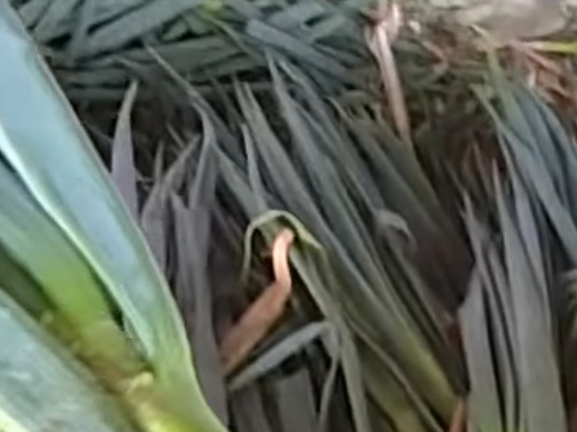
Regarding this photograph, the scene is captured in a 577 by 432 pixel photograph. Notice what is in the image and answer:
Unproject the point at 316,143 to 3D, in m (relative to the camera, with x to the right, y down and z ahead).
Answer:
(0.037, -0.089, 1.169)

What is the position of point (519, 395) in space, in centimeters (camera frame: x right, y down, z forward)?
(20.6, 16.2, 83.6)

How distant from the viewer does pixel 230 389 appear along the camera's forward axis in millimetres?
850

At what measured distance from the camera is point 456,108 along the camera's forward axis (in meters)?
1.47

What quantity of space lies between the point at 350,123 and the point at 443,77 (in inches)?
11.15

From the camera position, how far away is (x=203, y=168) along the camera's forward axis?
114.4 cm

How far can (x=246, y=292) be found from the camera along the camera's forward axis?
98.9cm

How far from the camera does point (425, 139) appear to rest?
4.606ft

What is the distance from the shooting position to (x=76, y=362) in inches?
16.46

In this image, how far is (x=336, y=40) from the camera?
1.57 metres

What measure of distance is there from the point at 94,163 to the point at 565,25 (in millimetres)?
1394

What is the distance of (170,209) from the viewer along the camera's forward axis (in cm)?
107.1

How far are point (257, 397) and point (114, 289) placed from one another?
481 millimetres

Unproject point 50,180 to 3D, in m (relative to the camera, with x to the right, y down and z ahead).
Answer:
(-0.102, -0.017, 0.456)

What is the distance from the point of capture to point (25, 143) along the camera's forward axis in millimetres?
465

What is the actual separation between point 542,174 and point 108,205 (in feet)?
2.63

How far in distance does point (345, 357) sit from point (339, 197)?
10.64 inches

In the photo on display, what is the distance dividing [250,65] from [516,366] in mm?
798
